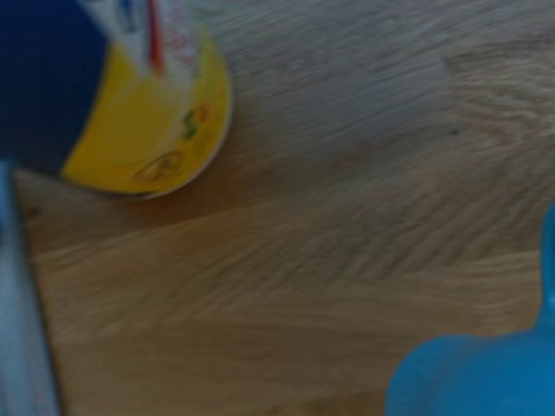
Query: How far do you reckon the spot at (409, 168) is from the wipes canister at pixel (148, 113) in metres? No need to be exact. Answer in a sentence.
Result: Measured point to point, the spot at (409, 168) and the wipes canister at pixel (148, 113) are 0.13 m apart.
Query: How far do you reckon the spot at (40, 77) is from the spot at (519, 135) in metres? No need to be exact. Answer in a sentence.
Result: Measured point to point, the spot at (40, 77) and the spot at (519, 135) are 0.21 m apart.
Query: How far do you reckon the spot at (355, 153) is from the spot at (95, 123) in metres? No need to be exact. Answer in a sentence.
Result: Measured point to point, the spot at (355, 153) and the spot at (95, 123) are 0.13 m apart.
